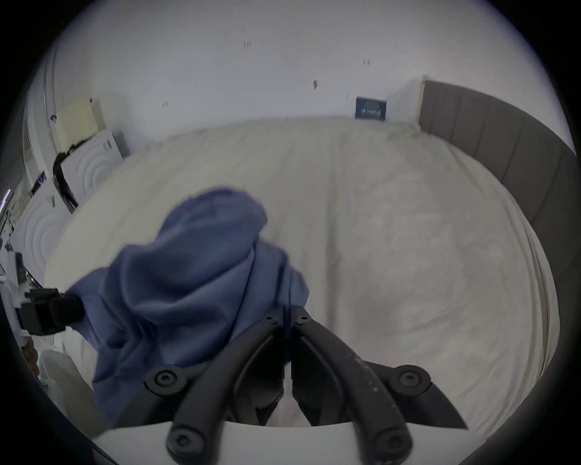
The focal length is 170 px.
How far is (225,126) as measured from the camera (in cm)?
74.8

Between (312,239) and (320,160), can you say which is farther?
(320,160)

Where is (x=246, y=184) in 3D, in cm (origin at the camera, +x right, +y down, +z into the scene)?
(-8.1, -8.9, 30.0)

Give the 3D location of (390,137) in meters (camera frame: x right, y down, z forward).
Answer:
(0.330, -0.316, 0.450)

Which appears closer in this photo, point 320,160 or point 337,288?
point 337,288

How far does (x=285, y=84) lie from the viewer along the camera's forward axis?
69.4 cm

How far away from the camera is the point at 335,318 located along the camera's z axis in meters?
0.148

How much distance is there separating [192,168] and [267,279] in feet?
1.322

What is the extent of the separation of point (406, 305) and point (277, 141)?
0.480m

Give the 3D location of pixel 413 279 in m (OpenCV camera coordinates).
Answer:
(0.141, 0.053, 0.160)

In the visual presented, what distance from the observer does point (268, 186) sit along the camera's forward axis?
0.945ft

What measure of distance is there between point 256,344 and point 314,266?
126mm

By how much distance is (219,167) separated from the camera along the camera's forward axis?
1.189ft

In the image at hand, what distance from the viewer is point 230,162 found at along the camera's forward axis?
37.2 centimetres

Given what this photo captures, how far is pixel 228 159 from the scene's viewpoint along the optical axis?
0.389m

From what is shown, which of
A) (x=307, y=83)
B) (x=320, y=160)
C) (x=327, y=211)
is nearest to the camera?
(x=327, y=211)

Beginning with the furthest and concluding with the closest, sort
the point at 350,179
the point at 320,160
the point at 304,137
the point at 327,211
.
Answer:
the point at 304,137 → the point at 320,160 → the point at 350,179 → the point at 327,211

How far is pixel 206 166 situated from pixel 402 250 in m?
0.442

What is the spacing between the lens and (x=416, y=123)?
2.111 feet

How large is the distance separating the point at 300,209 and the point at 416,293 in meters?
0.185

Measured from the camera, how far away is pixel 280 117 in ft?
2.743

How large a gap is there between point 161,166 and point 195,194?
34.8cm

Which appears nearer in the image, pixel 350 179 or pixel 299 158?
pixel 350 179
